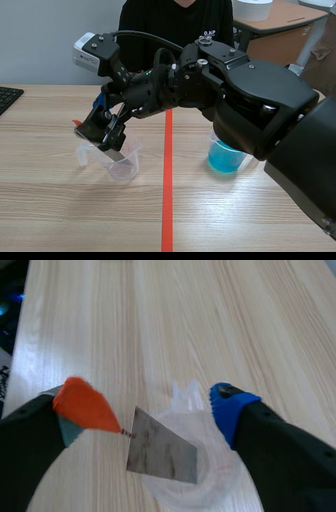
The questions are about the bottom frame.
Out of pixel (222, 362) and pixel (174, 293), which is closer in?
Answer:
Of pixel (222, 362) and pixel (174, 293), nearest the camera position is pixel (222, 362).
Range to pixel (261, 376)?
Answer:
The distance from the camera to pixel (261, 376) is 0.314m.
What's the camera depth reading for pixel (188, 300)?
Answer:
From the viewpoint of this photo, pixel (188, 300) is 0.374m away.
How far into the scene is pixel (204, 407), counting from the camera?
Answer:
The range from the camera to pixel (204, 407) is 0.292m.
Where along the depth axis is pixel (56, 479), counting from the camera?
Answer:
The z-distance from the camera to pixel (56, 479) is 0.251m.
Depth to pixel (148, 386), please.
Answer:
The scene depth at pixel (148, 386) is 0.304m.
